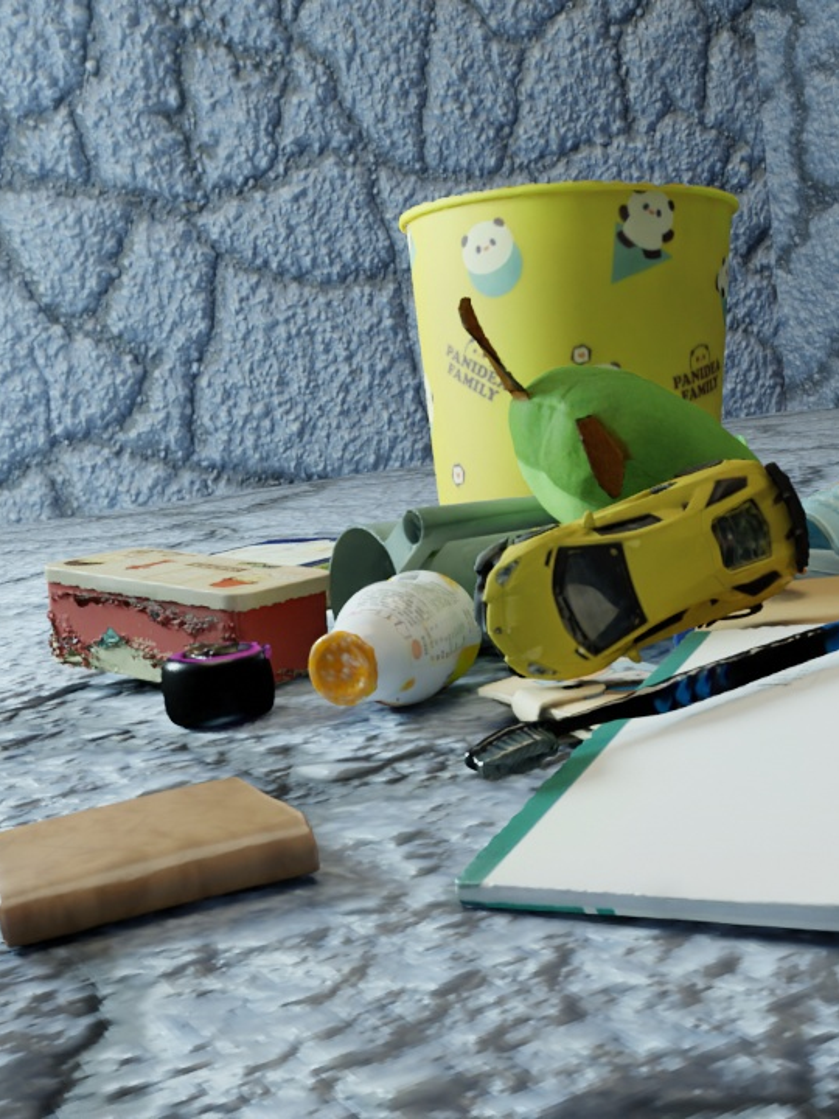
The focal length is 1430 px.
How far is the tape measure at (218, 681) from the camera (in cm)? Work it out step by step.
Edge pixels: (160, 685), (276, 685)
True span ≈ 5.9 cm
Apparent span = 276 - 160 = 116 px
Depth = focal length · true span / apparent span = 1430 · 5.9 / 116 = 72.7 cm
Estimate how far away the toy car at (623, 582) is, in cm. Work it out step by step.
Edge pixels: (483, 633), (802, 506)
True span ≈ 15.0 cm
Apparent span = √((802 - 483)² + (633 - 506)²) = 343 px
Depth = focal length · true span / apparent span = 1430 · 15.0 / 343 = 62.5 cm
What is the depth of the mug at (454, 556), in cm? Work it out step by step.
Edge pixels: (334, 543), (554, 522)
True span ≈ 12.5 cm
Apparent span = √((554 - 334)² + (543 - 522)²) = 221 px
Depth = focal length · true span / apparent span = 1430 · 12.5 / 221 = 80.9 cm
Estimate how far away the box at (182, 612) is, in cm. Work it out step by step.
Edge pixels: (48, 614), (325, 614)
True span ≈ 16.3 cm
Apparent span = 325 - 48 = 277 px
Depth = focal length · true span / apparent span = 1430 · 16.3 / 277 = 84.1 cm
